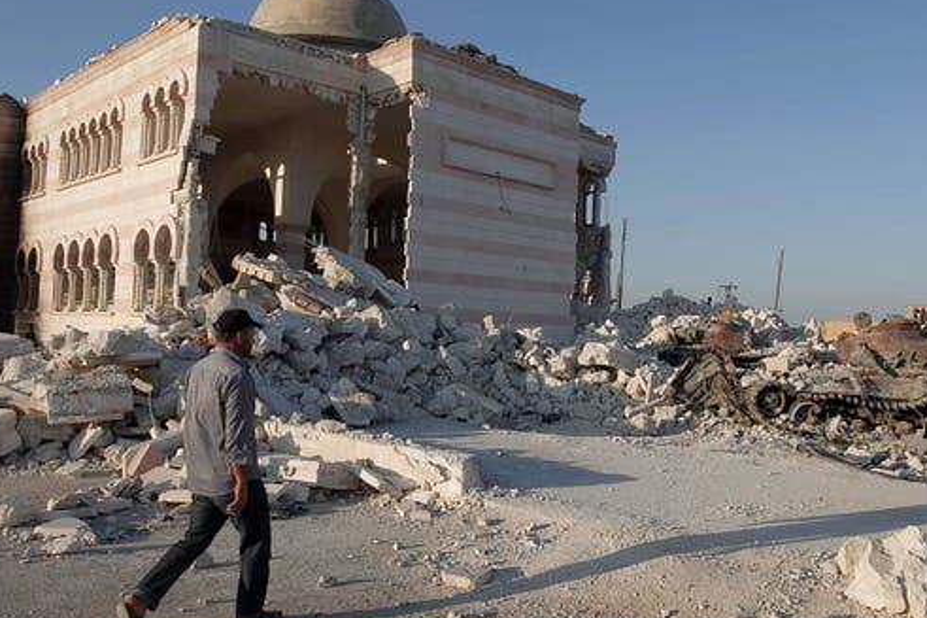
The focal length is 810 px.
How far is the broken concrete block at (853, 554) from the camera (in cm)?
456.6
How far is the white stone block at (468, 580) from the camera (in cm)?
444.1
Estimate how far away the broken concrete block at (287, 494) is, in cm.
610.9
